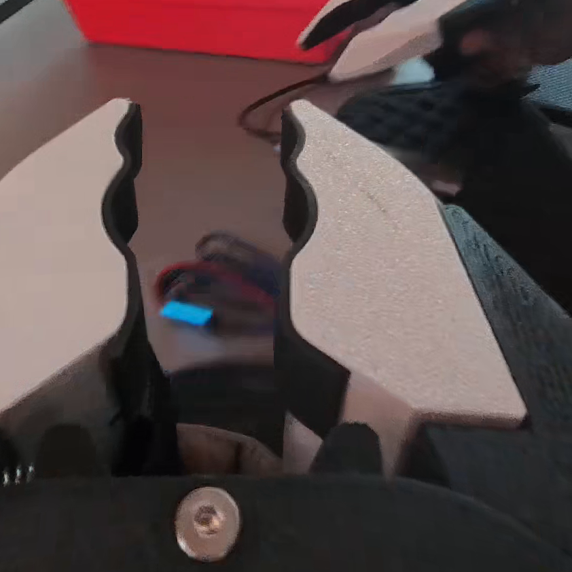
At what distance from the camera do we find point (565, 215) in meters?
0.290

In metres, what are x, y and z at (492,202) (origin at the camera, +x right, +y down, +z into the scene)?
(0.105, -0.048, 0.297)

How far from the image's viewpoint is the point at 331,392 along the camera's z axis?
0.072m

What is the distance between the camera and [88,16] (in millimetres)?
467

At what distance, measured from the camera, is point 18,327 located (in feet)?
0.248

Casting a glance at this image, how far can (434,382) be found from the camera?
7.6 cm

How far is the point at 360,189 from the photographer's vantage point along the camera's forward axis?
0.106m

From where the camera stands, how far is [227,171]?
1.180 ft

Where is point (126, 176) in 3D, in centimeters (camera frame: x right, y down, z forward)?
(-3.2, -2.2, 10.4)

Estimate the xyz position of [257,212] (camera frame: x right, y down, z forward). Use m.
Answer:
(-0.019, -0.048, 0.333)

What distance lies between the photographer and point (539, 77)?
450 mm

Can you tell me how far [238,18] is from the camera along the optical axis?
412 millimetres
